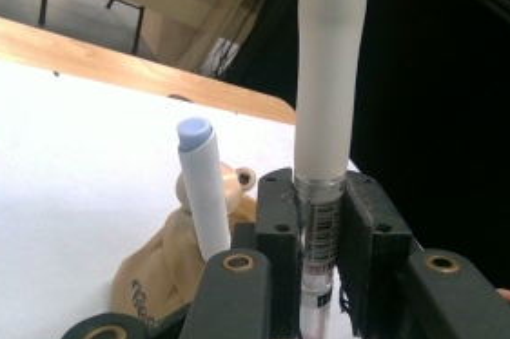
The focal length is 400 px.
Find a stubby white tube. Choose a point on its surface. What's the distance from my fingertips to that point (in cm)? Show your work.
Where the fingertips would meet: at (309, 204), depth ≈ 11.2 cm
Stubby white tube: at (198, 147), depth ≈ 11.9 cm
Forward = object depth - fingertip depth = 11.9 - 11.2 = 0.7 cm
Right of the fingertips ≈ -3.3 cm
Down from the fingertips ≈ -1.7 cm
Straight-line distance = √(forward² + right² + down²) = √(0.7² + (-3.3)² + (-1.7)²) = 3.8 cm
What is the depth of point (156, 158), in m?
0.317
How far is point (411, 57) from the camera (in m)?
1.213
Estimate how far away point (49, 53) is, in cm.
36.2
